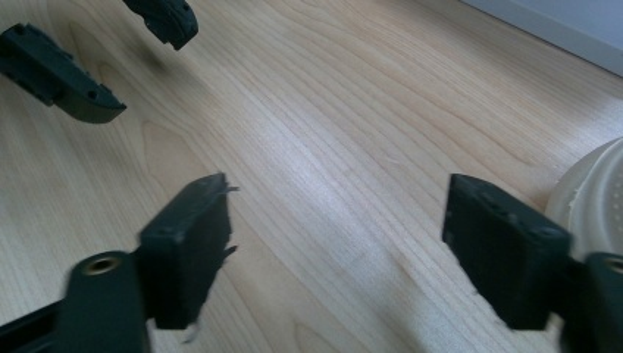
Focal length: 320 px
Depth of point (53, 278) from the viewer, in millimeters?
133 mm from the camera.
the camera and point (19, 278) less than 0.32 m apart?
yes
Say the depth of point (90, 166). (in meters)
It's 0.158 m away.
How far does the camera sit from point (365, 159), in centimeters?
Estimated at 15.5 cm.
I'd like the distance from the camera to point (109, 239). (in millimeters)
Its depth is about 140 mm.
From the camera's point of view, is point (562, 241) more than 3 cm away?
yes
